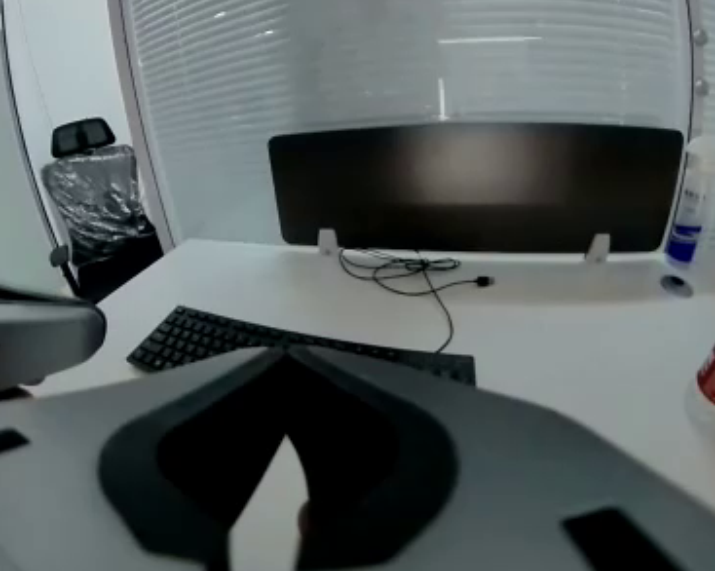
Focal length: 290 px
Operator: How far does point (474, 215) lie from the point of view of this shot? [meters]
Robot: 0.527 meters
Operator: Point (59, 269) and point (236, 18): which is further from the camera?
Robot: Point (59, 269)
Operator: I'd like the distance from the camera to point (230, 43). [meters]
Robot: 0.429 meters
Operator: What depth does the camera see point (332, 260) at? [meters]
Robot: 0.605 meters
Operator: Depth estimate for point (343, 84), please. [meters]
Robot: 0.461 meters
